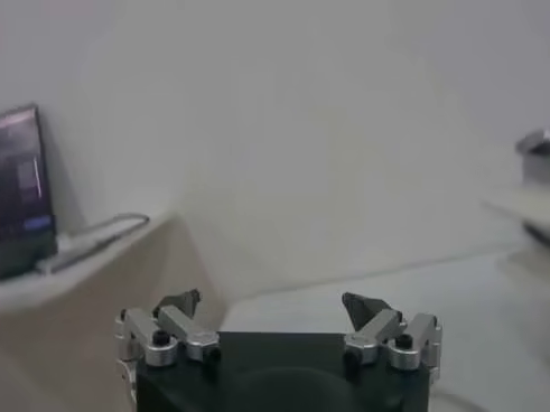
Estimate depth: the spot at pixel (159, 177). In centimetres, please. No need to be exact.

It's about 68 cm away.

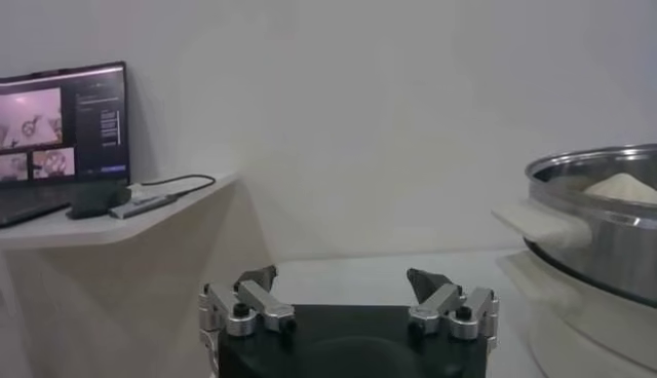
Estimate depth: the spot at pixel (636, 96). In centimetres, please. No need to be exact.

It's about 58 cm away.

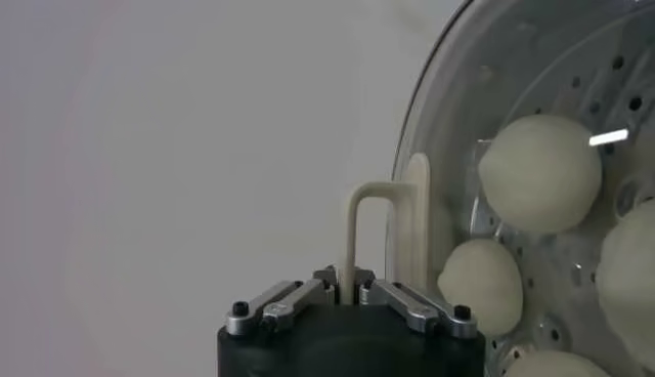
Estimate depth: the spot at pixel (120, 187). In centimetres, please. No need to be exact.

It's about 51 cm away.

